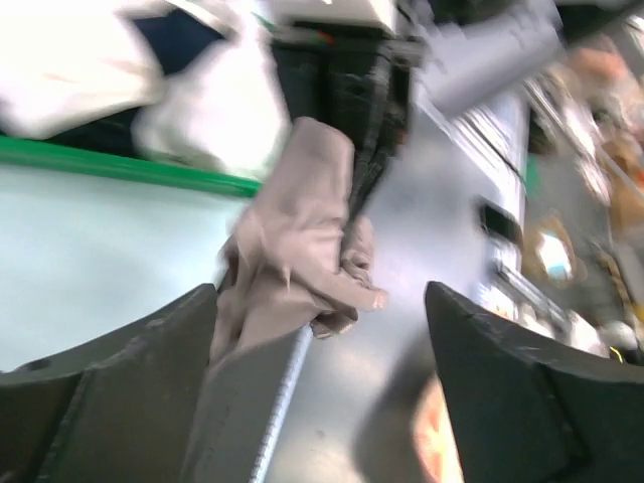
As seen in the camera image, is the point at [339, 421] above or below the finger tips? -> Below
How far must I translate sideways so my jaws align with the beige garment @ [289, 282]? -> Left 0.5 in
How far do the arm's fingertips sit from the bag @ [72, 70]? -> 12.7 in
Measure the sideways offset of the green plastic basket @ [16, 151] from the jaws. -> Left 9.5 in
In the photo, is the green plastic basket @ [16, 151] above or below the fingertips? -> Above
